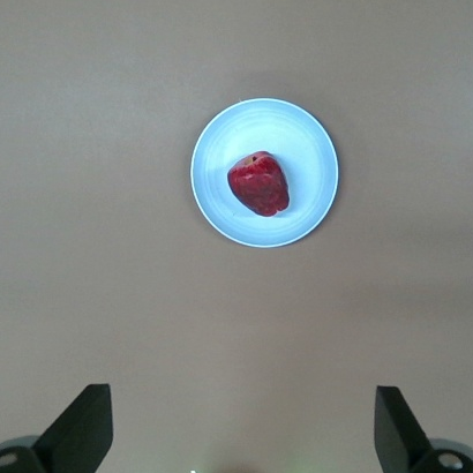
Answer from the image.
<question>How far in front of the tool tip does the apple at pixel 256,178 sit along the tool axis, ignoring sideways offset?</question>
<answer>roughly 15.8 in</answer>
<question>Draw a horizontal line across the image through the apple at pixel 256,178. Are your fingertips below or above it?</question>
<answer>below</answer>
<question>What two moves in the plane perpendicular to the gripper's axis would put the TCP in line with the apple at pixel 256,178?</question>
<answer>0.3 in left, 4.3 in up</answer>
